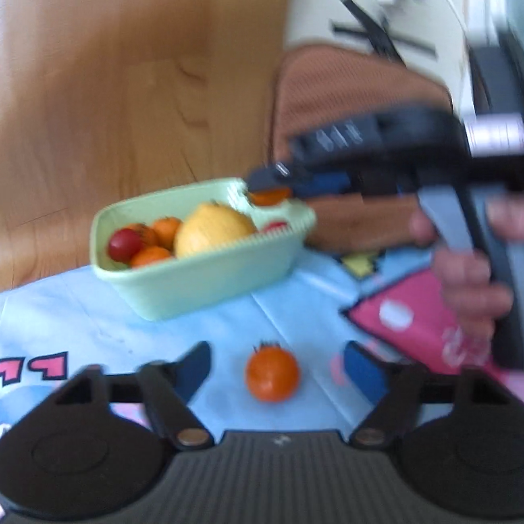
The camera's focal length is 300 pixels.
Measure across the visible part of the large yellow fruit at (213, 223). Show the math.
True span ≈ 5.4 cm
Edges: (175, 237), (243, 214)
Apparent span = √((243 − 175)² + (237 − 214)²) = 72 px
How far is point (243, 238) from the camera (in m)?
0.204
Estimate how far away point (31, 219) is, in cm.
24.7
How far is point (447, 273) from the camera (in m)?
0.135
